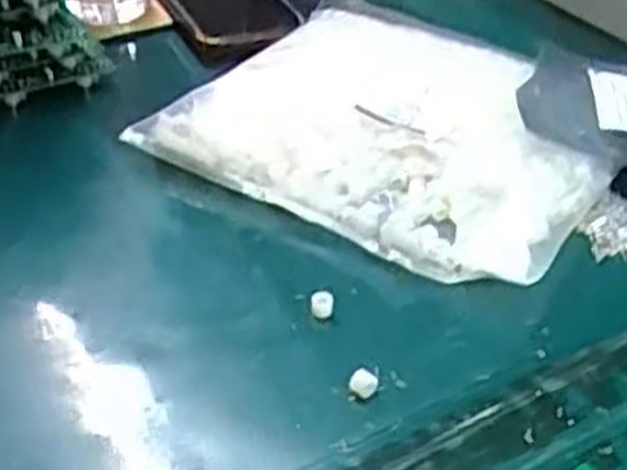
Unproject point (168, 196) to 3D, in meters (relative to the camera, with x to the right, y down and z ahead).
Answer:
(-0.078, -0.020, 0.538)

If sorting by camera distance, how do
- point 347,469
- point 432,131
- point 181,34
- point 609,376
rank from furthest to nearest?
point 181,34
point 432,131
point 609,376
point 347,469

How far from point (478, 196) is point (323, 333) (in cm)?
11.7

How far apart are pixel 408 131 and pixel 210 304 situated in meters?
0.16

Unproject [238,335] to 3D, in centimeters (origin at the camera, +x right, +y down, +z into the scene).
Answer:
(-3.4, 4.5, 44.3)

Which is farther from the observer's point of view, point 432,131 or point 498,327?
point 432,131

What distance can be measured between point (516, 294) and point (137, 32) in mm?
402

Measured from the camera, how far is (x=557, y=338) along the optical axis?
434mm

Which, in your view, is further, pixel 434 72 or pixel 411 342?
pixel 434 72

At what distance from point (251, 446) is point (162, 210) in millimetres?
181

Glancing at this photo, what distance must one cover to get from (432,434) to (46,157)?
0.909 feet

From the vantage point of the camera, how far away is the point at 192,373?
41.8 cm

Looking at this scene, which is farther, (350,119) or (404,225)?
(350,119)

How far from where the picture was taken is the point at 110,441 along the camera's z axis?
15.13 inches

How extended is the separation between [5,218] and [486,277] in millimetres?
240

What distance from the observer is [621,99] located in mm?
559

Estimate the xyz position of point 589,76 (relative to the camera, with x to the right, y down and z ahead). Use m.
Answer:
(0.163, -0.093, 0.584)

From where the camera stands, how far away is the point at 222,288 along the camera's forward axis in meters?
0.47

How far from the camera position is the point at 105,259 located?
0.48 meters

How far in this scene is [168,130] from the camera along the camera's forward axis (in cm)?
55.9

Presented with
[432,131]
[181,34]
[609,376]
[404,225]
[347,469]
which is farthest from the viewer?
[181,34]

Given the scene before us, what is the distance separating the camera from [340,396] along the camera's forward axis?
1.330 ft

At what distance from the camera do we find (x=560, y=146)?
530 mm
